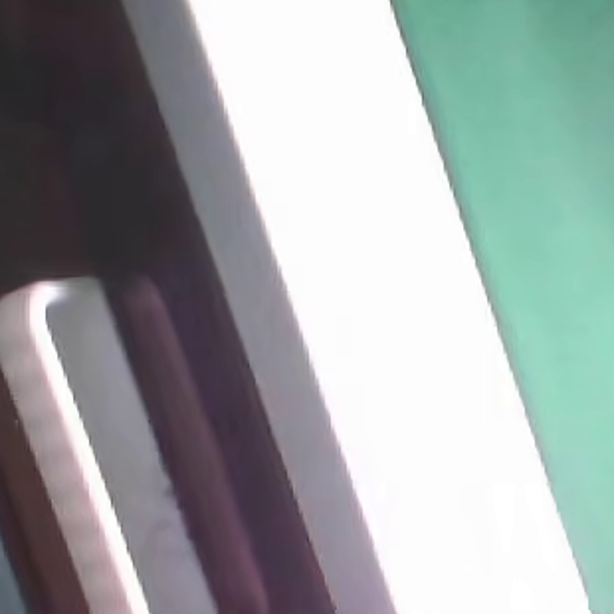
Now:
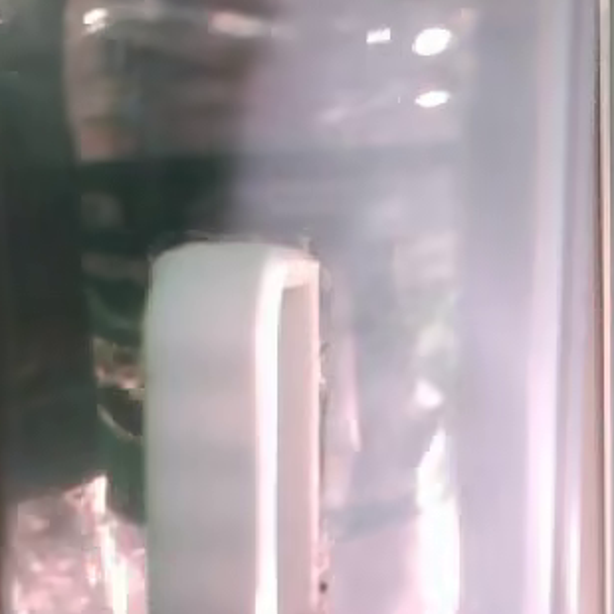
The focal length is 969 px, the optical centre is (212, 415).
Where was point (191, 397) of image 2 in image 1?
moved
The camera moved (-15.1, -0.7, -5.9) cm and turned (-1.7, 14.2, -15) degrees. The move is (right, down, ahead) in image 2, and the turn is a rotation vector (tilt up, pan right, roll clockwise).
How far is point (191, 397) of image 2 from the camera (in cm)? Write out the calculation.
In image 1: it moved, so can't triangulate
Depth by eye ≈ 9.4 cm
